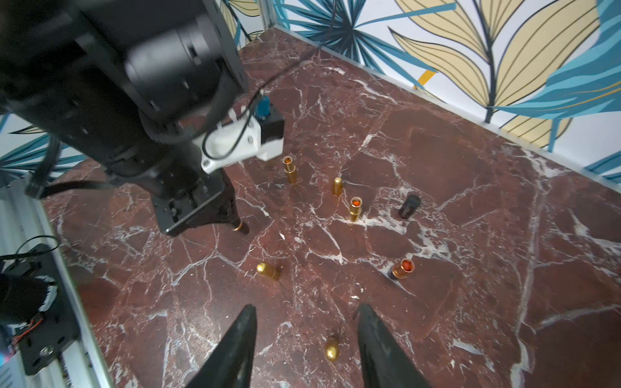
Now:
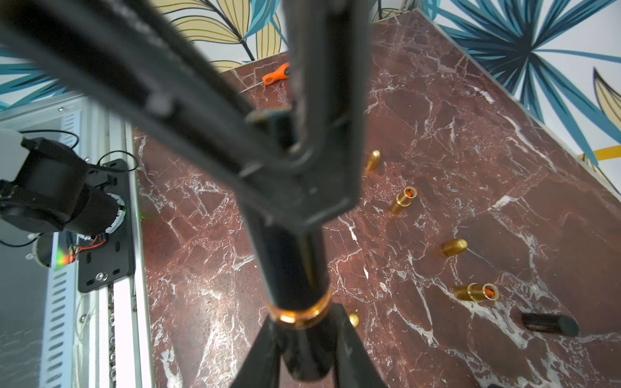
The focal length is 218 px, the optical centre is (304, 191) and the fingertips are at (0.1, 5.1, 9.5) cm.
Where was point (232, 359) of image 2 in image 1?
[190, 356]
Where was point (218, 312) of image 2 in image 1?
[168, 326]
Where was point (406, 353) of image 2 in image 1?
[326, 278]
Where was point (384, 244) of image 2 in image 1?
[290, 208]
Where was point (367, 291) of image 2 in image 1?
[287, 249]
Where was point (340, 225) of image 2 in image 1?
[253, 210]
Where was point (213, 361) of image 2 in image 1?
[173, 366]
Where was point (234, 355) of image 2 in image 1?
[191, 353]
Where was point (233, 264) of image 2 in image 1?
[171, 282]
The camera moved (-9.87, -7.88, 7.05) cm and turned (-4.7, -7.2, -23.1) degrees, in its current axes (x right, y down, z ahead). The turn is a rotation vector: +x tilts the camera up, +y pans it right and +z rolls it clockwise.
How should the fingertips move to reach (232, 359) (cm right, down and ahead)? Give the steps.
In image 1: (190, 356)
Lens distortion: small
With the camera's turn undone = (190, 356) rotated by (4.7, 7.2, 23.1) degrees = (182, 275)
Disparity in y = 275 - 359 = -84 px
Pixels from centre = 275 - 191 = 84 px
Depth = (focal length * move down - pixels from centre * move ahead) / disparity = (218 * (-7.88) - 84 * 7.05) / (-84) = (-1717.84 - 592.2) / (-84) = -2310.04 / (-84) = 27.5 cm
Right of the camera ~ -9.1 cm
Down from the camera ~ 19.7 cm
From the fingertips = (right, down, depth) - fingertips = (-9.1, 19.7, 27.5) - (0.1, 5.1, 9.5) = (-9.2, 14.6, 18.0) cm
Between the fingers? no
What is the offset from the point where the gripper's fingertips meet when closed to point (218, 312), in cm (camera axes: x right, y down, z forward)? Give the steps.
In image 1: (168, 326)
Lens distortion: small
With the camera's turn undone = (168, 326) rotated by (4.7, 7.2, 23.1) degrees = (174, 243)
Disparity in y = 243 - 312 = -69 px
Pixels from centre = 243 - 191 = 52 px
Depth = (focal length * move down - pixels from centre * move ahead) / disparity = (218 * (-7.88) - 52 * 7.05) / (-69) = (-1717.84 - 366.6) / (-69) = -2084.44 / (-69) = 30.2 cm
Right of the camera ~ -12.0 cm
Down from the camera ~ 15.6 cm
From the fingertips = (right, down, depth) - fingertips = (-12.0, 15.6, 30.2) - (0.1, 5.1, 9.5) = (-12.1, 10.5, 20.7) cm
Between the fingers? no
